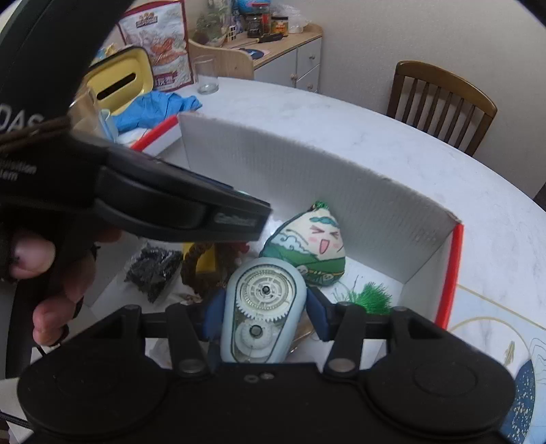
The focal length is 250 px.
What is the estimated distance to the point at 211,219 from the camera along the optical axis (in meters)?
0.092

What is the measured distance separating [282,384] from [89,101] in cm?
30.1

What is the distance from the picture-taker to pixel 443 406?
35mm

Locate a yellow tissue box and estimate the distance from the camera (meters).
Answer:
[119, 82], 0.376 meters

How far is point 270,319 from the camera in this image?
0.425ft

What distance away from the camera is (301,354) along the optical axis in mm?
199

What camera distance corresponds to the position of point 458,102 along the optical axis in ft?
2.294

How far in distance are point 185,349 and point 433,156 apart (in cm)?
45.3

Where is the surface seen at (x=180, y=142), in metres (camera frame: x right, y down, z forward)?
(-0.093, -0.098, 0.249)

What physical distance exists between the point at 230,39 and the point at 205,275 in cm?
84.8

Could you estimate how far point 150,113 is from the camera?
38.5 centimetres

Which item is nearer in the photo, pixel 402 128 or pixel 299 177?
pixel 299 177

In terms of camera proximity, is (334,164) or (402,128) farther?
(402,128)

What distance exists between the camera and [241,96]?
1.505 ft

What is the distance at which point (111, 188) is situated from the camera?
0.226 ft

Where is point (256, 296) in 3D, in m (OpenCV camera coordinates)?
(-0.006, 0.034, 0.137)

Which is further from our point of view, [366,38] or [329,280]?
[366,38]

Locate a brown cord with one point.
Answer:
(193, 270)

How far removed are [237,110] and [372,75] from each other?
0.795 m

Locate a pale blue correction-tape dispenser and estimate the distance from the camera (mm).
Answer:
[263,307], 133 mm
